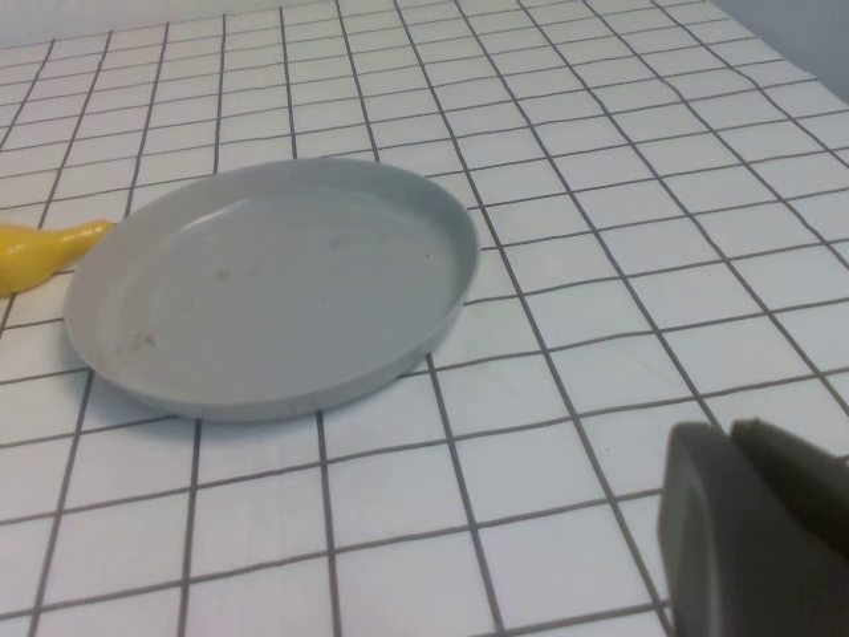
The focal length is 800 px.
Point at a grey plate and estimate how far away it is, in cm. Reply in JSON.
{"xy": [267, 284], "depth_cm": 40.4}
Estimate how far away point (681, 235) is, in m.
0.426
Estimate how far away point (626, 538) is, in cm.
28.0
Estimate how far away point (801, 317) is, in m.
0.367
